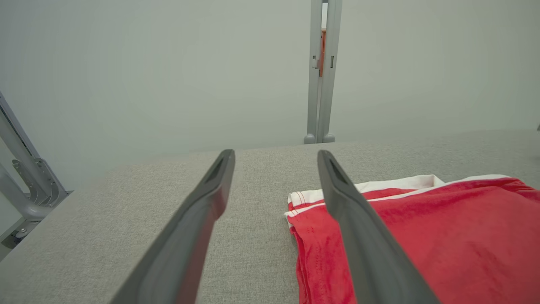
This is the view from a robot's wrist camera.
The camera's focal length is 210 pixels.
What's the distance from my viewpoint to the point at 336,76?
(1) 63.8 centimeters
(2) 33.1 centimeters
(1) 63.8 centimeters
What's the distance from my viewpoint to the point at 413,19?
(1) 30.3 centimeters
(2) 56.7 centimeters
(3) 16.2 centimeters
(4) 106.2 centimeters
(2) 56.7 centimeters
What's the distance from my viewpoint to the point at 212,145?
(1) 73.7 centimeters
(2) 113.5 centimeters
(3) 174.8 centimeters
(1) 73.7 centimeters
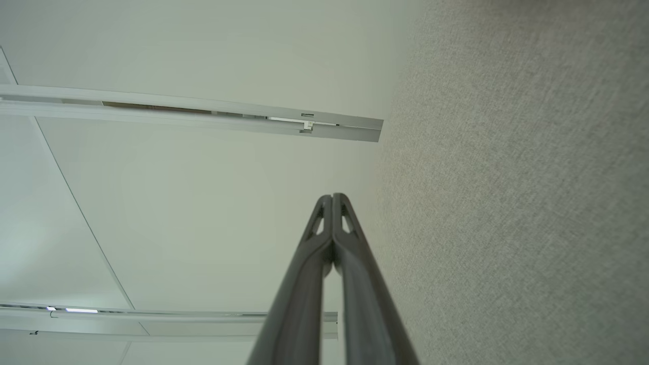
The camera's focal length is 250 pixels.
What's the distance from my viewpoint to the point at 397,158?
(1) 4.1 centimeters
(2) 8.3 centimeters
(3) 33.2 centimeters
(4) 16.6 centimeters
(3) 33.2 centimeters
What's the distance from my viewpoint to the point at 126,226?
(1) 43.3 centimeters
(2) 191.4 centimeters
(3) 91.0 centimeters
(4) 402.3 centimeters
(3) 91.0 centimeters
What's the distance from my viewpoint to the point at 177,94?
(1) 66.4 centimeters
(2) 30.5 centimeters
(1) 66.4 centimeters
